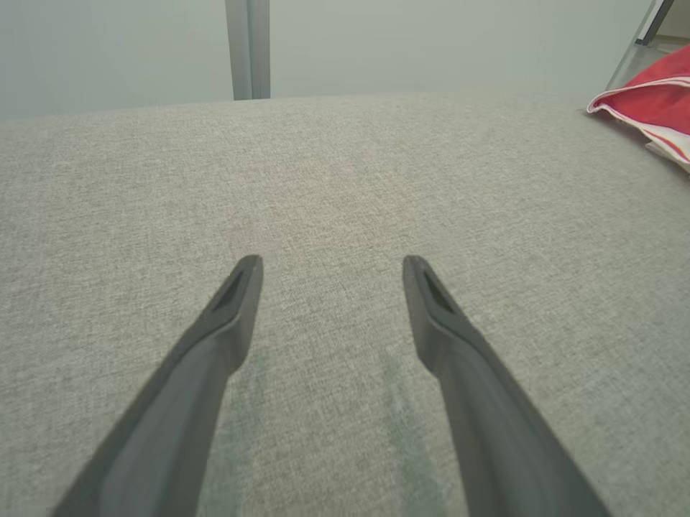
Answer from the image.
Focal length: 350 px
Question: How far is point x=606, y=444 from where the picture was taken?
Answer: 12.4 centimeters

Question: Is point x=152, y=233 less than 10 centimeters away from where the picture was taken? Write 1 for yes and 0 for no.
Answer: 0

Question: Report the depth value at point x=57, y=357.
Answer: 11.4 centimeters

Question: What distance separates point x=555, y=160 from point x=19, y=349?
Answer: 33.6 centimeters

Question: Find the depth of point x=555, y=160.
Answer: 27.1 centimeters

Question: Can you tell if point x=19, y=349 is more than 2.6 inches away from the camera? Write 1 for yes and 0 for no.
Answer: 1

